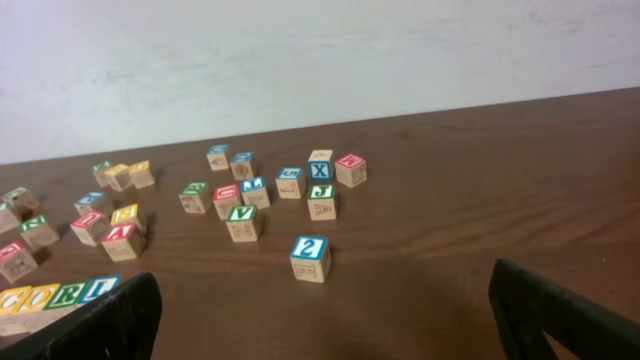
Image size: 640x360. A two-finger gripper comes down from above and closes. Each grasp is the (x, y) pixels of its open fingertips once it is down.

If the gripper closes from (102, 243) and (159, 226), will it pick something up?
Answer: Yes

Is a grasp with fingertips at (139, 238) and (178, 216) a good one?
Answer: No

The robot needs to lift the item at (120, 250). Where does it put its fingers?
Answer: [[106, 261], [150, 235]]

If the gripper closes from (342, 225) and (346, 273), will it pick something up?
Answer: No

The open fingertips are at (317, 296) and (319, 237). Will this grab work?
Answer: Yes

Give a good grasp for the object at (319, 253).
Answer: [[288, 261], [339, 268]]

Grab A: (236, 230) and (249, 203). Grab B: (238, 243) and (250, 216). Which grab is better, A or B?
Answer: B

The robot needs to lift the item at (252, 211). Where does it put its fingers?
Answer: [[226, 230], [269, 227]]

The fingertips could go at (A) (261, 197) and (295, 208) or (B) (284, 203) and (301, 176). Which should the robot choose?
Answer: B

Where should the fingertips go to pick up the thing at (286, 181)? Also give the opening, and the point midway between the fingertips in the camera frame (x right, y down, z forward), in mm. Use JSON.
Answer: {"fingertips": [[274, 188], [312, 189]], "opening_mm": 53, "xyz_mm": [-31, 14, 431]}

